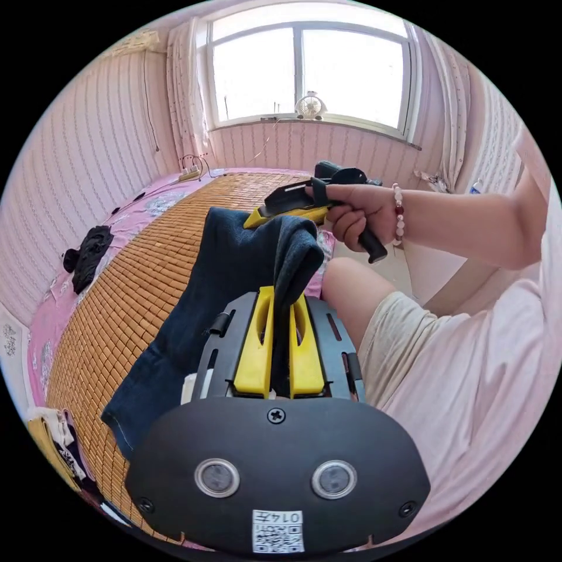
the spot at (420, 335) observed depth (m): 0.193
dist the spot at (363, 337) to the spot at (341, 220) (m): 0.207
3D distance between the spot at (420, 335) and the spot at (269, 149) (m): 1.919
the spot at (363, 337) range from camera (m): 0.272
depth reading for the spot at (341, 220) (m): 0.200
